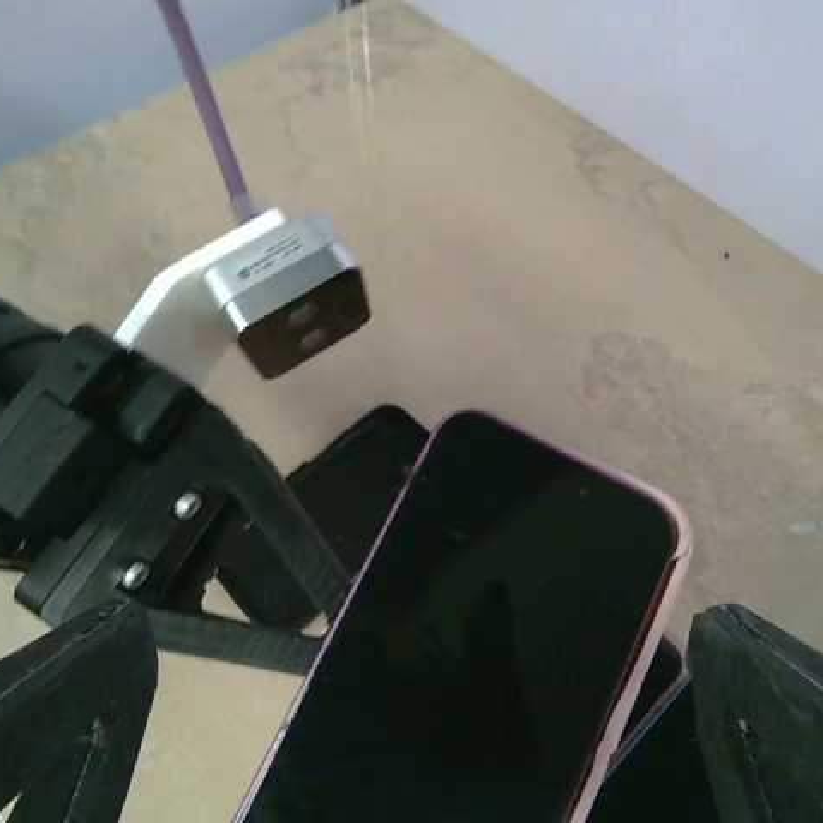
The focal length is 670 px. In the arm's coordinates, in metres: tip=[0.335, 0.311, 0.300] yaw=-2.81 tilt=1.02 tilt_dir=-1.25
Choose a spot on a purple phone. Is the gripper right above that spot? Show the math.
Purple phone: pixel (470, 690)
Going straight down, the gripper lands at: (414, 718)
Offset right in the picture ≈ 0.013 m
Offset up in the picture ≈ 0.006 m
Picture right, in the arm's axes = (cos(yaw), sin(yaw)) = (cos(-2.81), sin(-2.81)) = (-0.946, -0.326)
Picture up, in the arm's axes = (-sin(yaw), cos(yaw)) = (0.326, -0.946)
Move = offset right × picture right + offset up × picture up = 0.013 × (-0.946, -0.326) + 0.006 × (0.326, -0.946) = (-0.010, -0.010) m
Goal = tip + move = (0.335, 0.311) + (-0.010, -0.010) = (0.325, 0.301) m
Length of the move = √((-0.010)² + (-0.010)²) = 0.014 m
Lined up (within 0.02 m)? 0.014 < 0.02, so yes
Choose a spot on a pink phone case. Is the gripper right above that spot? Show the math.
Pink phone case: pixel (652, 626)
Going straight down, the gripper lands at: (414, 718)
Offset right in the picture ≈ 0.059 m
Offset up in the picture ≈ 0.021 m
Picture right, in the arm's axes = (cos(yaw), sin(yaw)) = (cos(-2.81), sin(-2.81)) = (-0.946, -0.326)
Picture up, in the arm's axes = (-sin(yaw), cos(yaw)) = (0.326, -0.946)
Move = offset right × picture right + offset up × picture up = 0.059 × (-0.946, -0.326) + 0.021 × (0.326, -0.946) = (-0.049, -0.039) m
Goal = tip + move = (0.335, 0.311) + (-0.049, -0.039) = (0.286, 0.272) m
Length of the move = √((-0.049)² + (-0.039)²) = 0.063 m
Lined up (within 0.02 m)? 0.063 ≥ 0.02, so no
